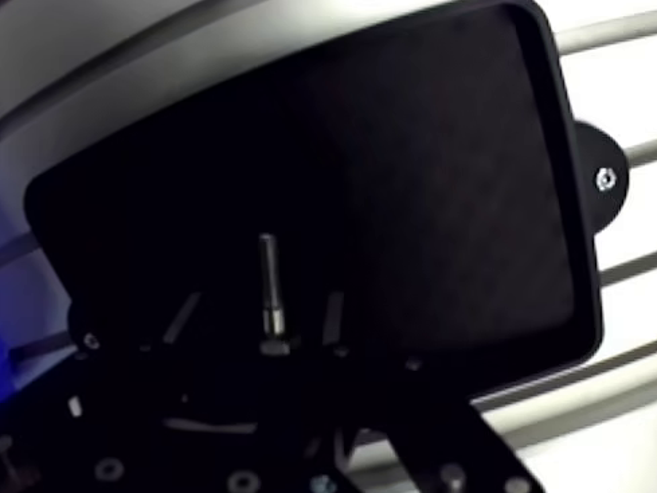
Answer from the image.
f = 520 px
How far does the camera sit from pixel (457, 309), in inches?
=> 7.9
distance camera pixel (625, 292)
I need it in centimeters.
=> 19.8
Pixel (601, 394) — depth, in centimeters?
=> 22.4
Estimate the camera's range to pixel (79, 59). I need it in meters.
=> 0.169
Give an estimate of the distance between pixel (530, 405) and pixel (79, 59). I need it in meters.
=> 0.250
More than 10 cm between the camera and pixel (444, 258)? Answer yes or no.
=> yes
